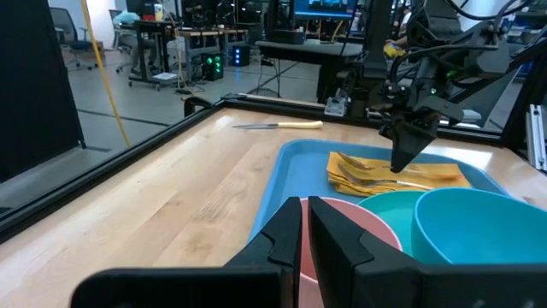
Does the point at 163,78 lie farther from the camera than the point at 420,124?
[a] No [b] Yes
b

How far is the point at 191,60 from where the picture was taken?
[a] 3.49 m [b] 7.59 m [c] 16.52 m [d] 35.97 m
a

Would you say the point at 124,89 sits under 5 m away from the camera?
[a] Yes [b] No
a

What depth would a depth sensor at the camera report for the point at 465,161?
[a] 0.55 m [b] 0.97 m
a

